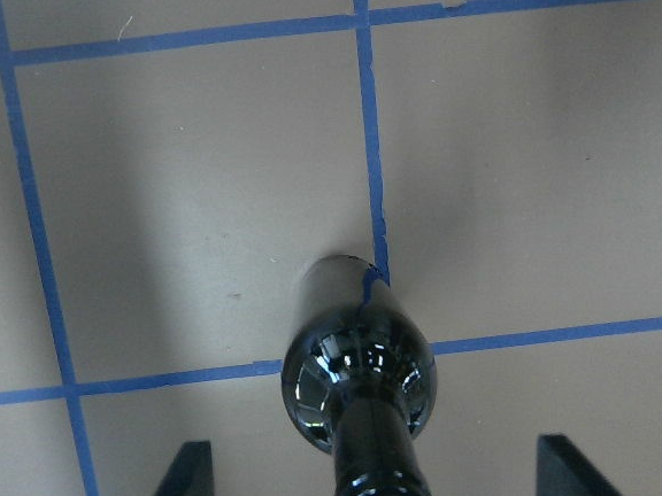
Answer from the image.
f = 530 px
The distance between the lens and pixel (18, 235) is 14.8 in.
Relative to the camera, pixel (205, 196) sits at a depth of 14.8 in.
Pixel (285, 348) and pixel (507, 417) are 7.1 in apart.
